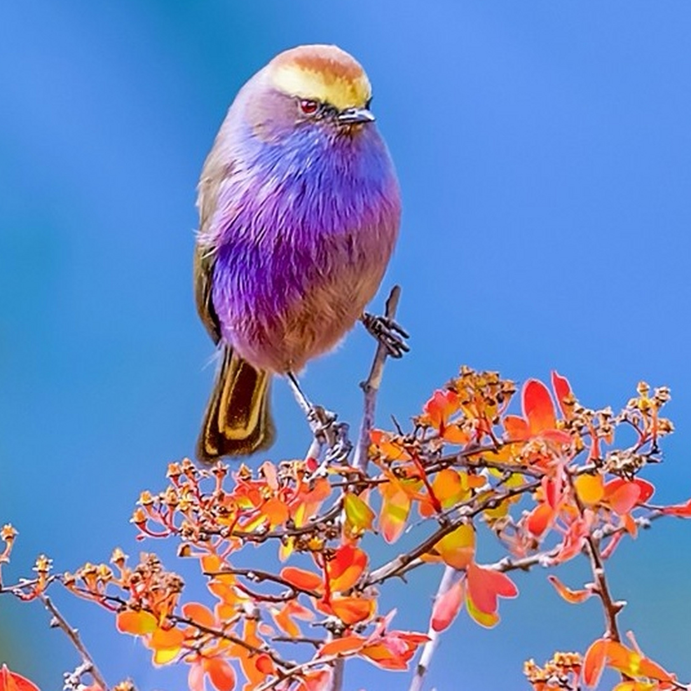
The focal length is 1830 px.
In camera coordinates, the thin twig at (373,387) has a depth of 37.3 centimeters.
